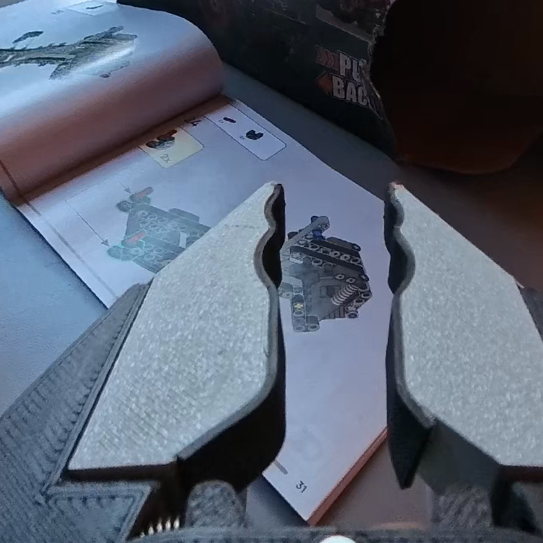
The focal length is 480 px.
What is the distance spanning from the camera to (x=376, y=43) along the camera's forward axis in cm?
21.2

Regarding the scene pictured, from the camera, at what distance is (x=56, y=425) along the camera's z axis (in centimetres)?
7.4

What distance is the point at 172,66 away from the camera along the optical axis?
10.15 inches

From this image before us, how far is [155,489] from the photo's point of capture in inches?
2.59

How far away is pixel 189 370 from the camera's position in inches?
3.16

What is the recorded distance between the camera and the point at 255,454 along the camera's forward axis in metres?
0.07

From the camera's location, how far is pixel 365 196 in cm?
23.8

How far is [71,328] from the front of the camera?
8.11 inches
